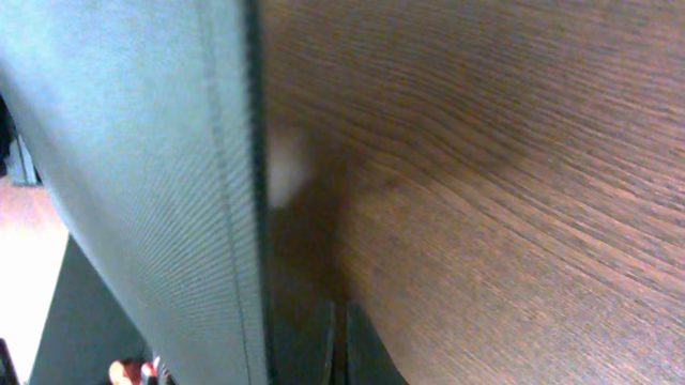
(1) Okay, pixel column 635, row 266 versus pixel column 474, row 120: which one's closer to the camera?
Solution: Depth-wise, of pixel column 635, row 266 and pixel column 474, row 120, the nearer is pixel column 635, row 266.
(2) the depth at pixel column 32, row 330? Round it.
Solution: Along the camera's viewing axis, pixel column 32, row 330 is 44 centimeters out.
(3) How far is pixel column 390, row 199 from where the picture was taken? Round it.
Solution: Relative to the camera, pixel column 390, row 199 sits at a depth of 19 centimeters.
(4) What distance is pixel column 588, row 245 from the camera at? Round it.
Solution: Relative to the camera, pixel column 588, row 245 sits at a depth of 14 centimeters.
